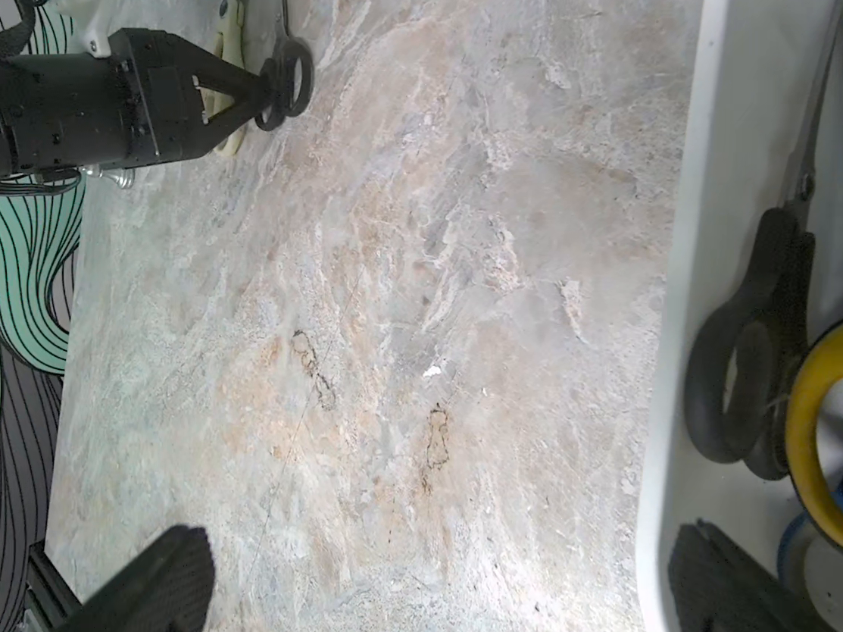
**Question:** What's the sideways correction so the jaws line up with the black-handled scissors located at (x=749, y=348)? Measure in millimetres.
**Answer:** Probably 74 millimetres to the right.

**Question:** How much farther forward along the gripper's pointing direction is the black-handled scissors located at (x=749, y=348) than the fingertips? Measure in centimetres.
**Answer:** About 3.7 centimetres.

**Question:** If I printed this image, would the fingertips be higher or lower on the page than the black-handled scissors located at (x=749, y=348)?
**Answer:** The fingertips are lower in the image.

